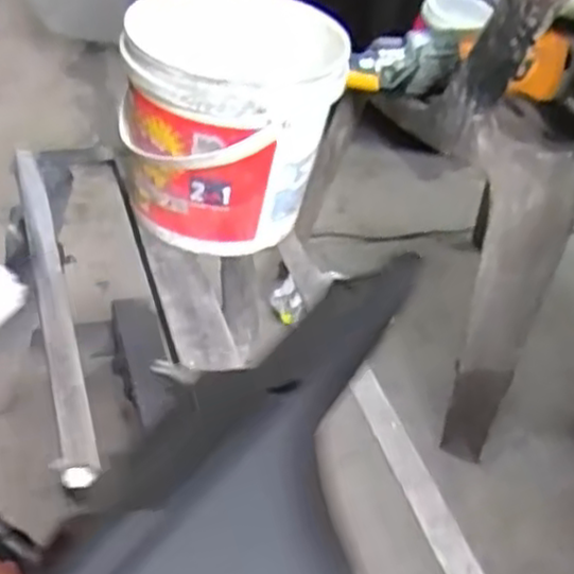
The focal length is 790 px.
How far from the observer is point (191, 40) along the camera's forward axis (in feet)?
2.463

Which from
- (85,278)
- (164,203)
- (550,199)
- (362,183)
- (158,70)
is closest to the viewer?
(158,70)

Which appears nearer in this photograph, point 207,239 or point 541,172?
point 207,239

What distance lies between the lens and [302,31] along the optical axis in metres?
0.730

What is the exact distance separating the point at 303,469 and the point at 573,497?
927mm

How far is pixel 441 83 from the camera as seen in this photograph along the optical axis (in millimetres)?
964

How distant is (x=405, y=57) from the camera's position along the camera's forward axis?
96.6 centimetres

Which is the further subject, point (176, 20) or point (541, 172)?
point (541, 172)

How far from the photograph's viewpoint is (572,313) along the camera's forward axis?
1208 millimetres

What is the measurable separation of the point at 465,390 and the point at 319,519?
884 mm

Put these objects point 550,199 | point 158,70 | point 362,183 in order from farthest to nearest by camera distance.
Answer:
point 362,183, point 550,199, point 158,70

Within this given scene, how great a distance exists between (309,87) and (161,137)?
5.11 inches

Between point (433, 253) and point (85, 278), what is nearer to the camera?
point (85, 278)

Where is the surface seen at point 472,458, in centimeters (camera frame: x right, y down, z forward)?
(24.1, 22.7, 106.3)

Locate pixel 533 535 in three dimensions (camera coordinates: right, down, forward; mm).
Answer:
(297, 304, 990)

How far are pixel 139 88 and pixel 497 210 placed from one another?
468mm

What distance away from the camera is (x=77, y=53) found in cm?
181.9

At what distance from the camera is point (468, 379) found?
1.035m

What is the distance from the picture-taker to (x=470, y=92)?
2.898ft

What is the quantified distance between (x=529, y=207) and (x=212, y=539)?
852 millimetres

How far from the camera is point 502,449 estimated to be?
1.082m

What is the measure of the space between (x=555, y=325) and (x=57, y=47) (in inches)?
50.52

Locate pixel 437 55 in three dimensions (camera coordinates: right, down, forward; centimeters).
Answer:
(17.0, -26.5, 95.6)
